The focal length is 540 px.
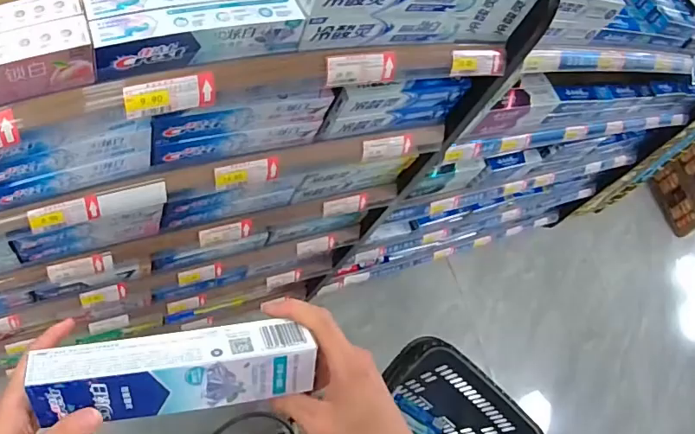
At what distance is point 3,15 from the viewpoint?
40.0 centimetres

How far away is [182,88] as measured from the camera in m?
0.518

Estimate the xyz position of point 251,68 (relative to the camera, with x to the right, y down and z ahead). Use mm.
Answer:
(-100, -165, 566)

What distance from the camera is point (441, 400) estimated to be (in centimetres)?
156.2

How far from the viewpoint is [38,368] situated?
12.80 inches

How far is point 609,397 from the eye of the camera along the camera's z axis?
78.10 inches

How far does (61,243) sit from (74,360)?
44.1 cm

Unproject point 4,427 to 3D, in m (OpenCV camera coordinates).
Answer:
(-0.243, 0.152, 0.305)

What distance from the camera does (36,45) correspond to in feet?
1.300

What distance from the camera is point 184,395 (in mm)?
359

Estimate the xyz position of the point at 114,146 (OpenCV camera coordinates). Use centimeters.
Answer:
(-26.6, -8.7, 57.6)

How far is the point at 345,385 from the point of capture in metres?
0.388

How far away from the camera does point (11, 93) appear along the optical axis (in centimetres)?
41.1
